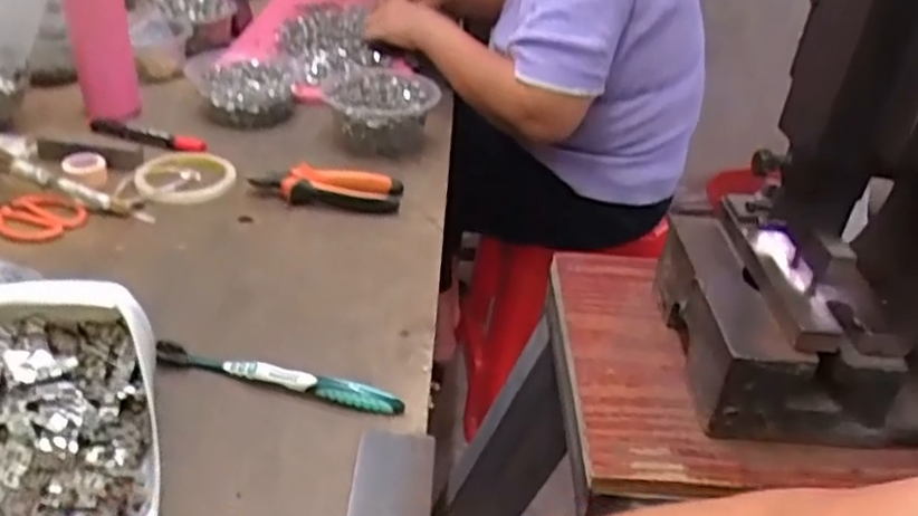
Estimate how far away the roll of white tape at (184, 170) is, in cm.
77.4
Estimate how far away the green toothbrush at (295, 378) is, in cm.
53.3
